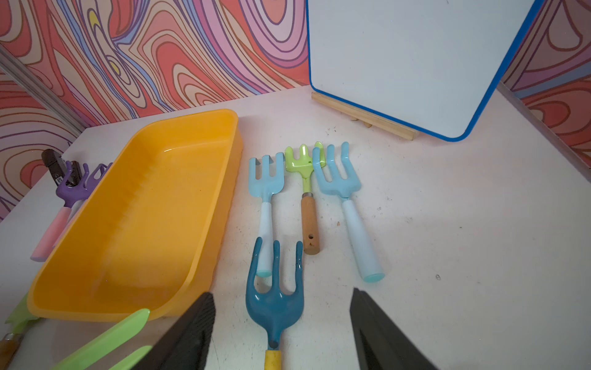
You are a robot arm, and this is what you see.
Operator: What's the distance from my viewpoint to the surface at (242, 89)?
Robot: 23.8 in
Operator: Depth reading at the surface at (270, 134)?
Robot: 18.2 in
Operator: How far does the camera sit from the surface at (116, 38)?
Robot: 20.9 in
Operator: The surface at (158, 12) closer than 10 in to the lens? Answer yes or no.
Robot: No
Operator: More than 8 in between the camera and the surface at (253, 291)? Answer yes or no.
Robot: Yes
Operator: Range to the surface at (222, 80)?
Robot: 23.2 in
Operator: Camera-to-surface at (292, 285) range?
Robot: 10.7 in
